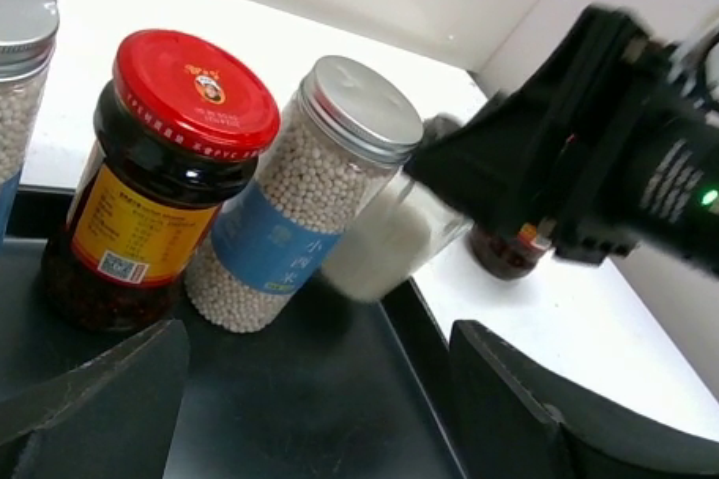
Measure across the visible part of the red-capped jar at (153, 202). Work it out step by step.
Actual span ≈ 14.0 cm
Edge pixels: (103, 329), (215, 46)
Apparent span = √((215 − 103)² + (329 − 46)²) = 304 px
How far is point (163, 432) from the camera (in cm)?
13.3
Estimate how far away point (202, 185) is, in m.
0.23
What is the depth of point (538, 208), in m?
0.27
